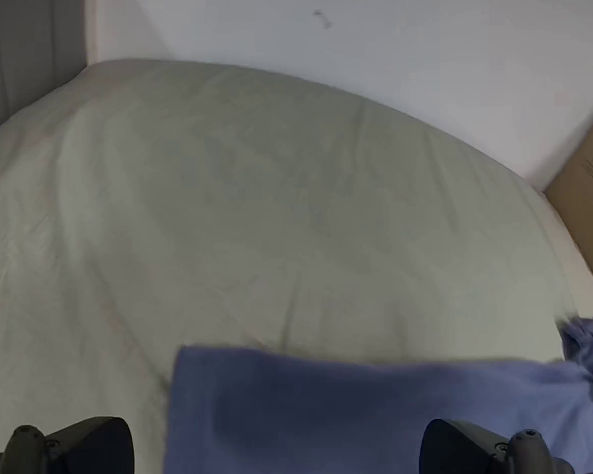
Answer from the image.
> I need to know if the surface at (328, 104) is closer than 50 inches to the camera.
Yep
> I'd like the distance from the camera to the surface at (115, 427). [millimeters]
~65 millimeters
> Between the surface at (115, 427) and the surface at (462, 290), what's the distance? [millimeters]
~314 millimeters
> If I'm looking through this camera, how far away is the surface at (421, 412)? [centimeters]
~16.7 centimeters
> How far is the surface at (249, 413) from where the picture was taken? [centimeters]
~14.1 centimeters
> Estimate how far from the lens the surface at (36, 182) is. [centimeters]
~22.2 centimeters
